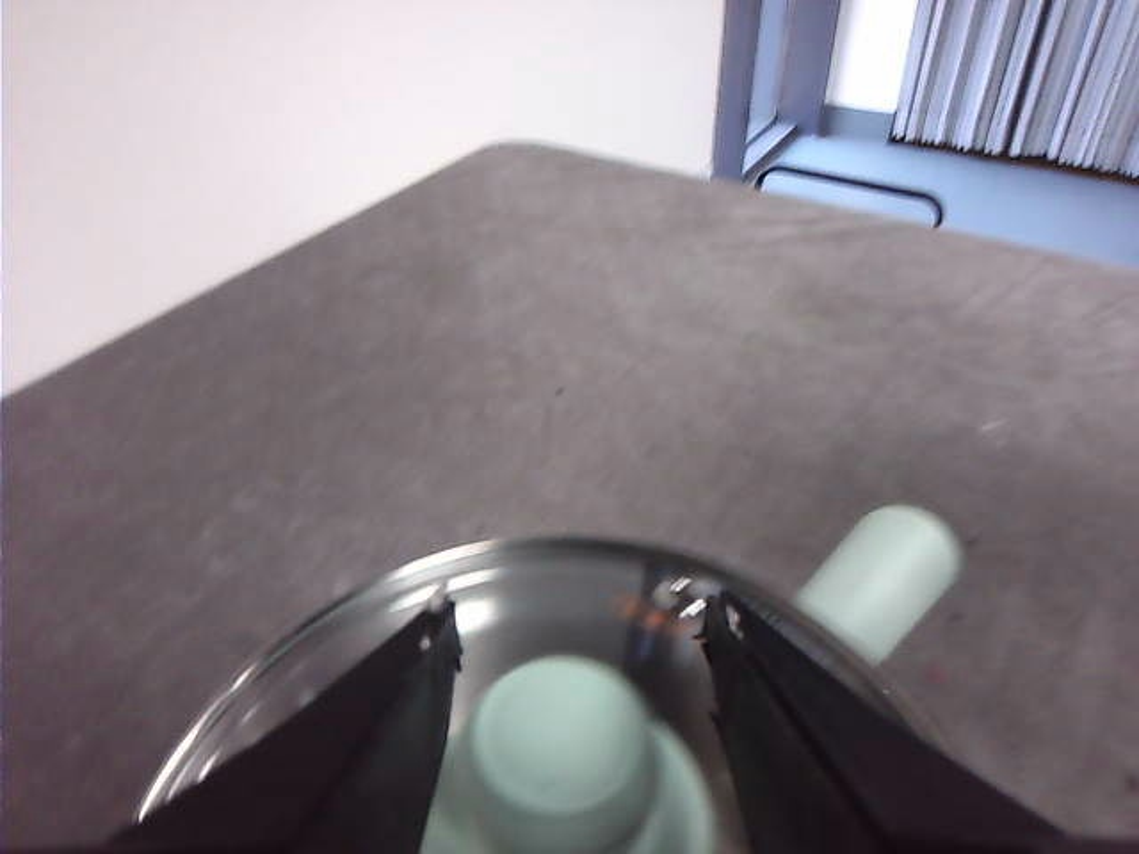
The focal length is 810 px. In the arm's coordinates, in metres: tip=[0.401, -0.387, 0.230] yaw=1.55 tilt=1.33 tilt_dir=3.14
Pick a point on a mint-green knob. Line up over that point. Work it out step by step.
Mint-green knob: at (559, 737)
Where the gripper would land: (586, 639)
Gap right in the image: about -0.004 m
Gap up in the image: about -0.018 m
Image right, in the arm's axes = (cos(yaw), sin(yaw)) = (cos(1.55), sin(1.55)) = (0.021, 1.000)
Image up, in the arm's axes = (-sin(yaw), cos(yaw)) = (-1.000, 0.021)
Move = gap right * image right + gap up * image up = -0.004 * (0.021, 1.000) + (-0.018) * (-1.000, 0.021) = (0.018, -0.004) m
Target = tip + move = (0.401, -0.387) + (0.018, -0.004) = (0.419, -0.391) m
Distance to move = sqrt(0.018^2 + (-0.004)^2) = 0.018 m
Already lined up (within 0.02 m)? 0.018 < 0.02, so yes
